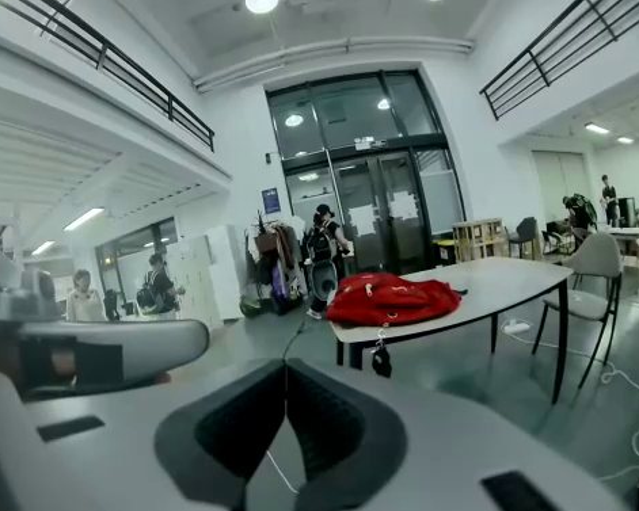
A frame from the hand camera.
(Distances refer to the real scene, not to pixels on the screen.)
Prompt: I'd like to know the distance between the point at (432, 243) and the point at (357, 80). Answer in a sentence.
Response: My estimate is 3.77 meters.

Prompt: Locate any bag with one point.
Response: (390, 300)

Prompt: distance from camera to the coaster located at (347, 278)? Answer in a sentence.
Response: I can't see the coaster here.

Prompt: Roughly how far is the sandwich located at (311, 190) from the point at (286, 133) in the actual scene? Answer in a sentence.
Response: I can't answer that: there isn't a sandwich in the photo.

